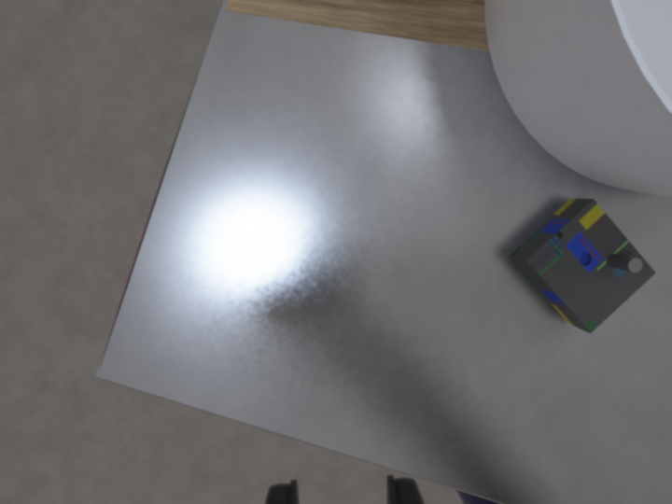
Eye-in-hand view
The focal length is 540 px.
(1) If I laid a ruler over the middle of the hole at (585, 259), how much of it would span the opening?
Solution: 0.8 centimetres
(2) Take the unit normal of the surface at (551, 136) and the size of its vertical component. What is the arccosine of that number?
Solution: 85°
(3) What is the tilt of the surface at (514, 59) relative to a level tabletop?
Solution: 85°
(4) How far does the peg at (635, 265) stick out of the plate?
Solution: 2.2 centimetres
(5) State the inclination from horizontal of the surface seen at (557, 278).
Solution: 0°
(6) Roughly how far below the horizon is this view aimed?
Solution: 82°
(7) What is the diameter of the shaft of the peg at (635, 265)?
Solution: 0.9 centimetres
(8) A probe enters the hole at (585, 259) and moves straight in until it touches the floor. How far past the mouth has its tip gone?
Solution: 0.4 centimetres
